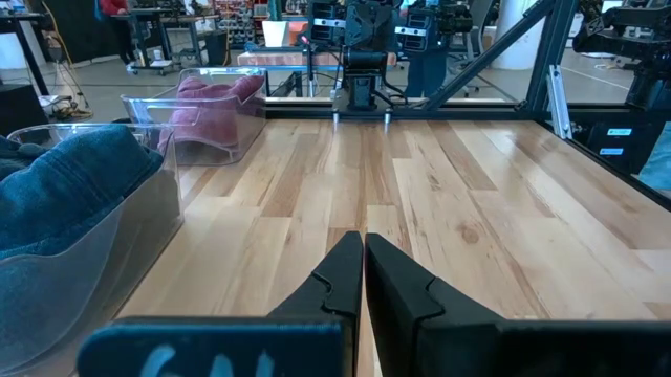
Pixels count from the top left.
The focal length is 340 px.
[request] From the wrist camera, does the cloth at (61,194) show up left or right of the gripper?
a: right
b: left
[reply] b: left
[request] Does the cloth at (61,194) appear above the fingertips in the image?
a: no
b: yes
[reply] b: yes
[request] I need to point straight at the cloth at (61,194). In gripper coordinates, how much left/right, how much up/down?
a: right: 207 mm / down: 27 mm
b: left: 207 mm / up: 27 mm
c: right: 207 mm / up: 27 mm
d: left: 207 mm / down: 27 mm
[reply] d: left: 207 mm / down: 27 mm
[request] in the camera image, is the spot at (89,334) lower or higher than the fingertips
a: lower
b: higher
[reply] a: lower
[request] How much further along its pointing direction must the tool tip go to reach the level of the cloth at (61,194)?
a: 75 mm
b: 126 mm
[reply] b: 126 mm
